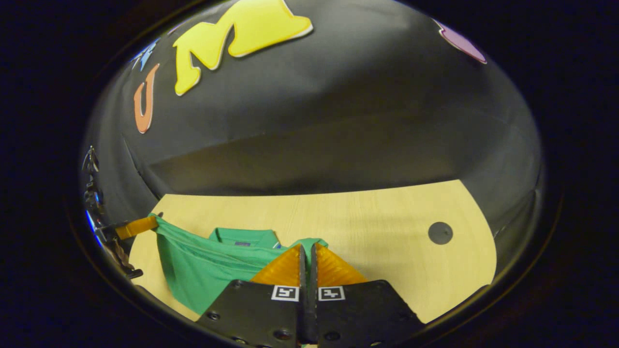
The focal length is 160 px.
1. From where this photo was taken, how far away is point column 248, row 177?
about 34.6 cm
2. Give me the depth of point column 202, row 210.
about 37.1 cm
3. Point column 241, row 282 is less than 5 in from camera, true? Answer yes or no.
yes
